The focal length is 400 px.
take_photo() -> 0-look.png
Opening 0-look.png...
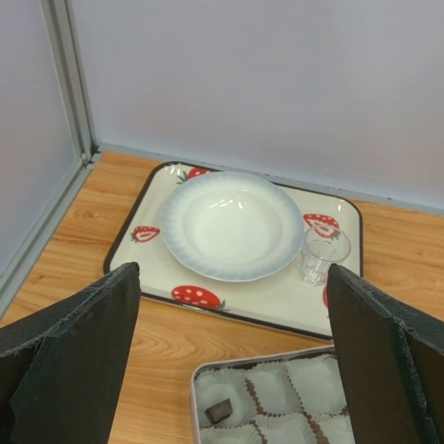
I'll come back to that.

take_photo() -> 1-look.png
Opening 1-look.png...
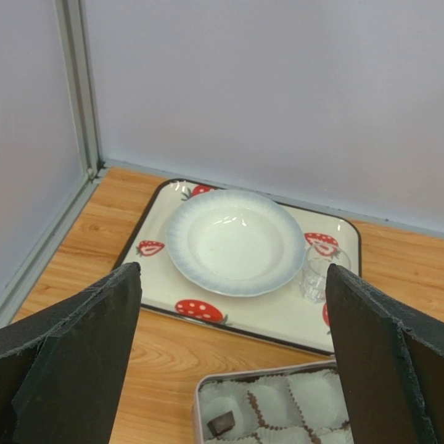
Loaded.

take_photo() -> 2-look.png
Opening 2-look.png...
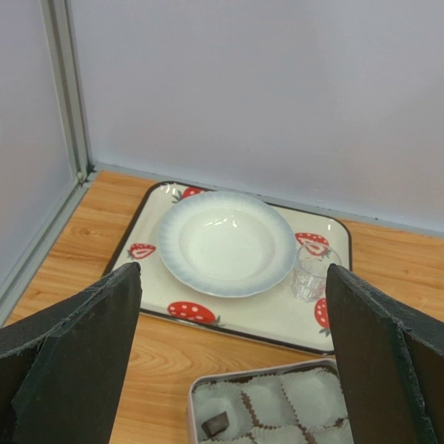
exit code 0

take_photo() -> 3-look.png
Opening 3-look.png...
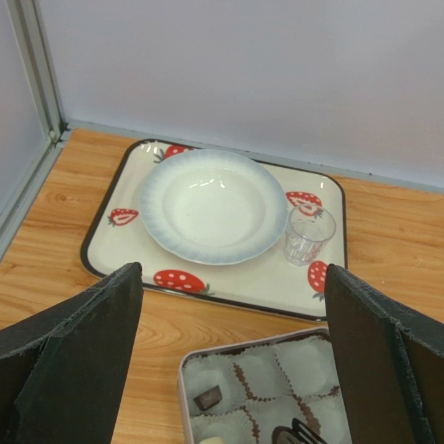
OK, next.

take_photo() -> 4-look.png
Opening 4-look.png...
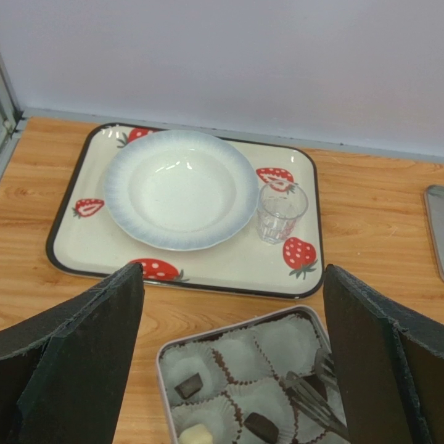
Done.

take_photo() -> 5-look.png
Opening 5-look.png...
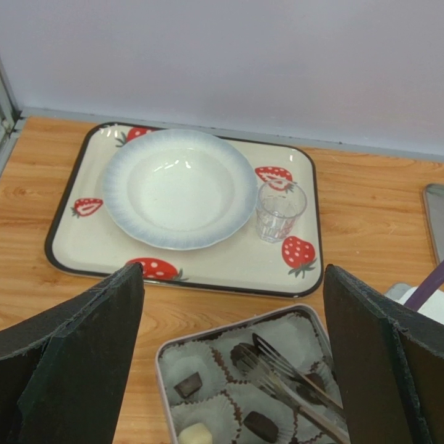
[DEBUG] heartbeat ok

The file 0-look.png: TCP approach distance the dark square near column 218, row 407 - 0.04 metres
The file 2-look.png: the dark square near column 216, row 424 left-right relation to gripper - Left
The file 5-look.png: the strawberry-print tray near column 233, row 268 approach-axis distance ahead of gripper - 0.21 metres
